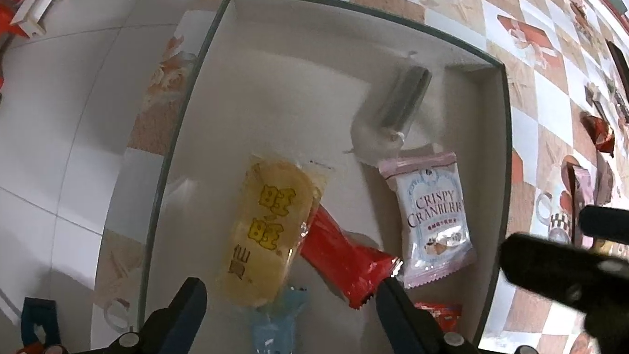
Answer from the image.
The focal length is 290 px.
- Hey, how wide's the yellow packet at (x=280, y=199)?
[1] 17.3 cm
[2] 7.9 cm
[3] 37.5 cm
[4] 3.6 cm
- [4] 3.6 cm
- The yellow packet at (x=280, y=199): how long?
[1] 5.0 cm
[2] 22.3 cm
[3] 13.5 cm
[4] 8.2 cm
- [4] 8.2 cm
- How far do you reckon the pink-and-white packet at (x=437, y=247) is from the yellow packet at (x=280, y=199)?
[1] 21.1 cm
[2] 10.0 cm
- [2] 10.0 cm
